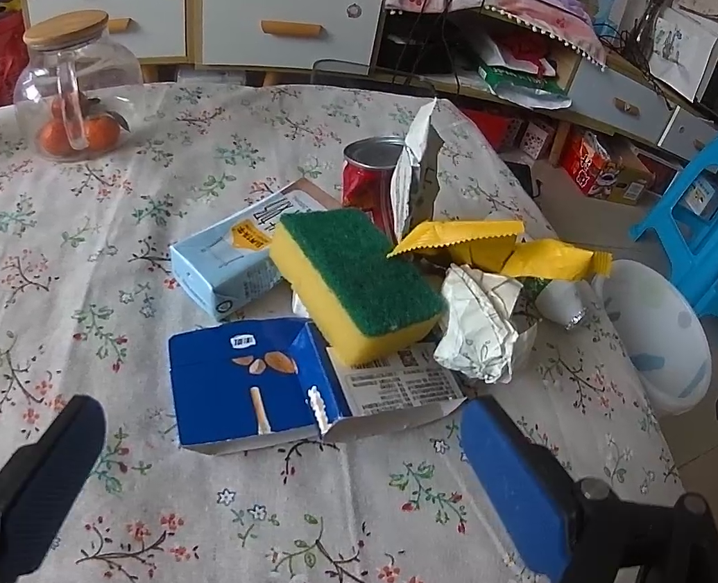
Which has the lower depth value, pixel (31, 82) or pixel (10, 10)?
pixel (31, 82)
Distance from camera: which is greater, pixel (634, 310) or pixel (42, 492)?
pixel (634, 310)
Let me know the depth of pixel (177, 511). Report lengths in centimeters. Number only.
18.0
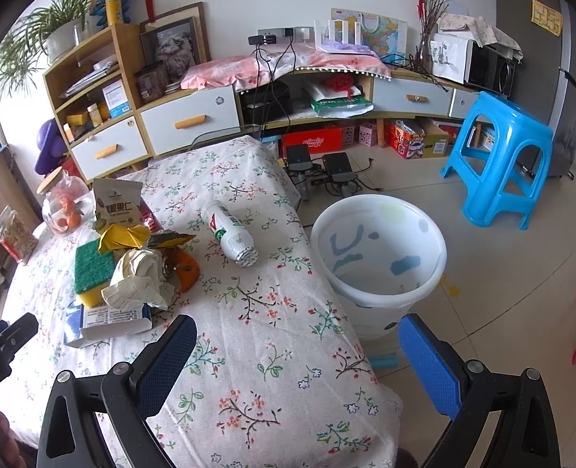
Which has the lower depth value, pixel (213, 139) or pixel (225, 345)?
pixel (225, 345)
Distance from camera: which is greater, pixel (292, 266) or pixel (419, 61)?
pixel (419, 61)
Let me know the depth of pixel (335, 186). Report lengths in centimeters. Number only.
89.7
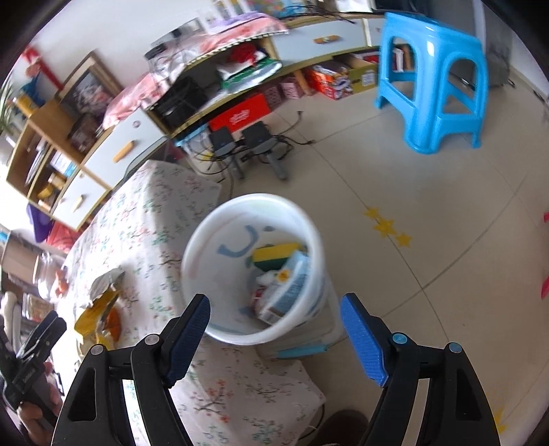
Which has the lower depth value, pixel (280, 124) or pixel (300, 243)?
pixel (300, 243)
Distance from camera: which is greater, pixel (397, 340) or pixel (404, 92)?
pixel (404, 92)
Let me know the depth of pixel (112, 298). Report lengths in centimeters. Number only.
26.0
